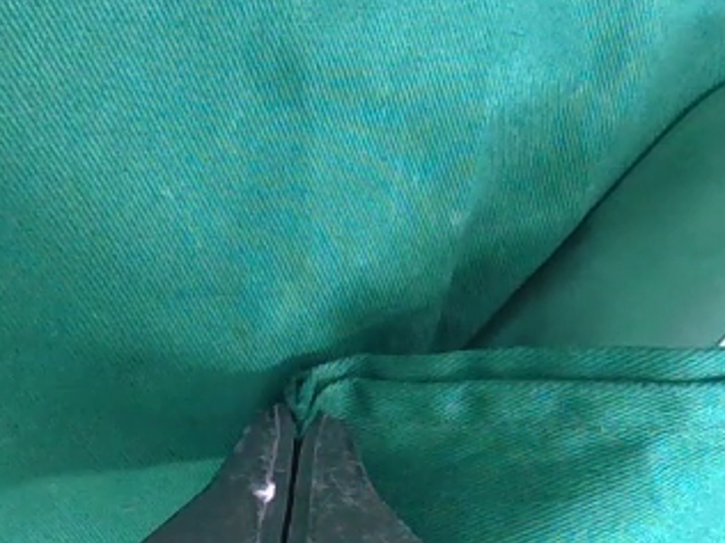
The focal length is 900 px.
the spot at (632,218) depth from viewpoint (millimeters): 157
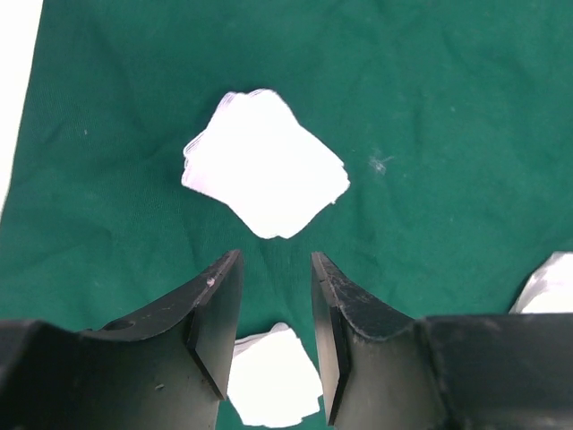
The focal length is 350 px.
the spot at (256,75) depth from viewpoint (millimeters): 153
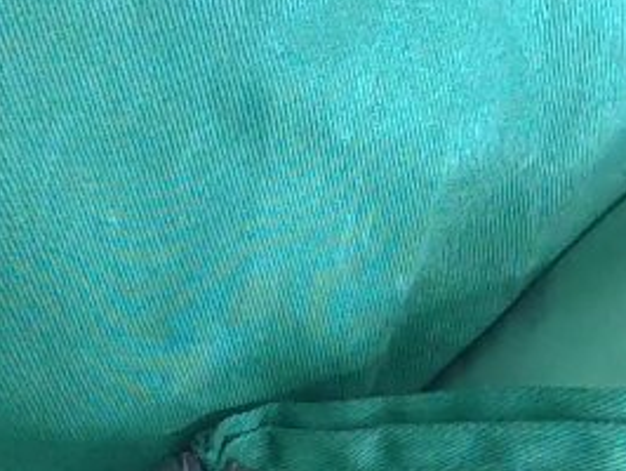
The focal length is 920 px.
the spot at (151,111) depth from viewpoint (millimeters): 119
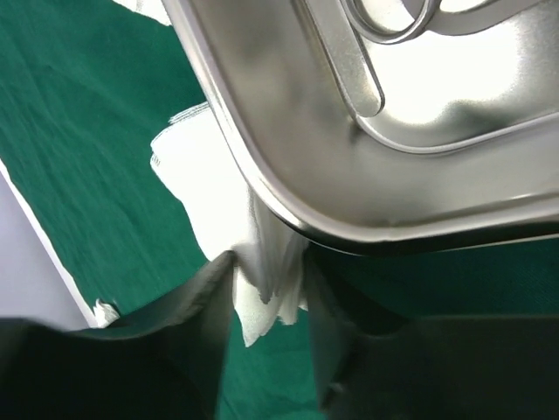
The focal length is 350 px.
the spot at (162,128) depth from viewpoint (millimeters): 180
